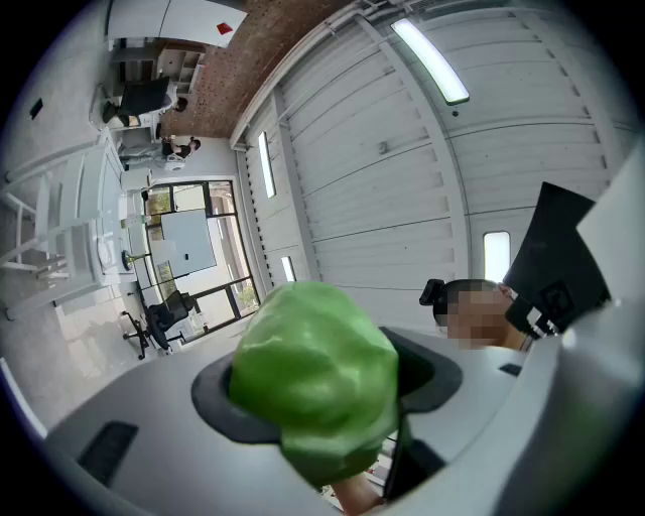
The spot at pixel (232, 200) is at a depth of three hundred forty-seven centimetres.
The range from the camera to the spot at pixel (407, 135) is one hundred sixteen centimetres.
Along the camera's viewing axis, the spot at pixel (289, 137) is two hundred fourteen centimetres out.
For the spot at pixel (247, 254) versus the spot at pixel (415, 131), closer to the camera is the spot at pixel (415, 131).
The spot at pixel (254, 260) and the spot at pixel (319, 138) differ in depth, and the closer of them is the spot at pixel (319, 138).
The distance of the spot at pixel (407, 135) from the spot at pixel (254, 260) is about three hundred eighty centimetres.
